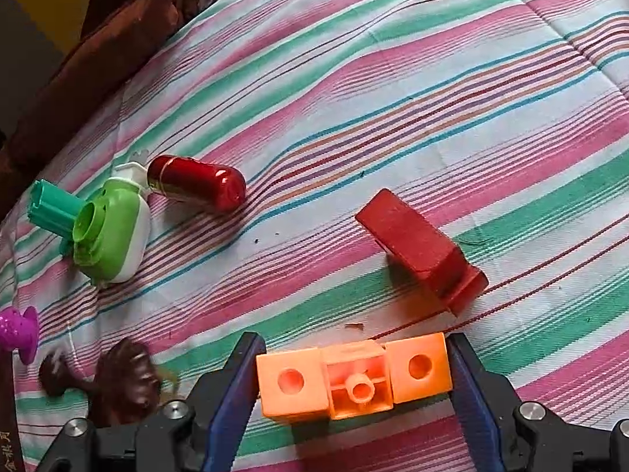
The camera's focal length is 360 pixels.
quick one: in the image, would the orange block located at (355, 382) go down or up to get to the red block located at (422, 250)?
up
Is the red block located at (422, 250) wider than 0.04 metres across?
no
